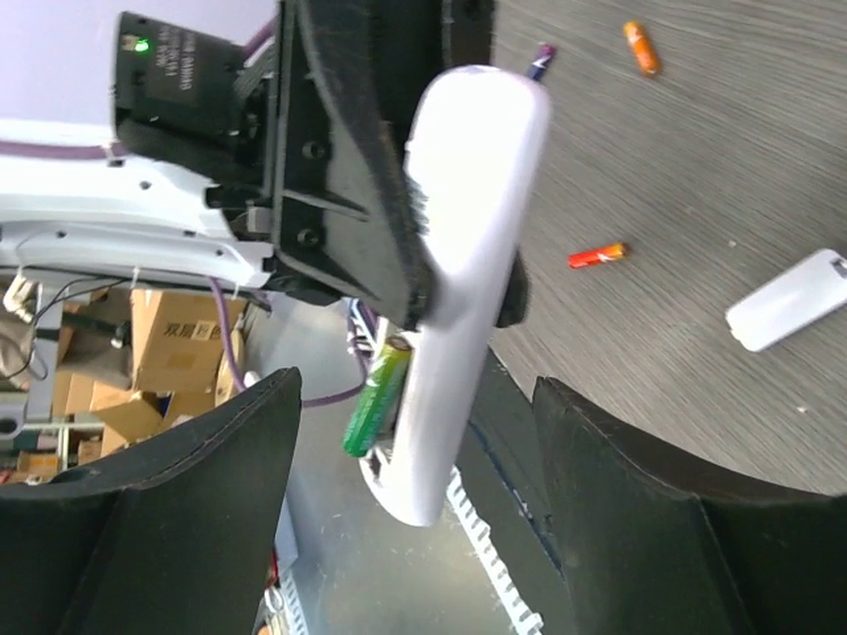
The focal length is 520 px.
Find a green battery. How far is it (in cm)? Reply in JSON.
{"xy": [387, 376], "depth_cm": 16.1}
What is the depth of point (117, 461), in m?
0.079
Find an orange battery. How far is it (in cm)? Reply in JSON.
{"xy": [613, 252], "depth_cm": 33.9}
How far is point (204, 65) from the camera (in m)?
0.223
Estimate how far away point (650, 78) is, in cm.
33.9
